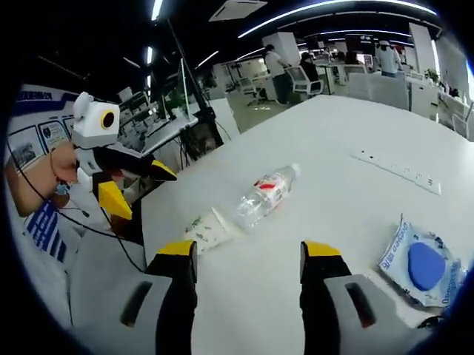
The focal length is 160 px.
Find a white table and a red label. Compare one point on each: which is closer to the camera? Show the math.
White table: at (355, 118), depth ~ 49.5 cm
Red label: at (272, 186), depth ~ 28.6 cm
Depths: 28.6 < 49.5
Closer: red label
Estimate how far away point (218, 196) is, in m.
0.392
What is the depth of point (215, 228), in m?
0.245
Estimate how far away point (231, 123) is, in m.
2.096
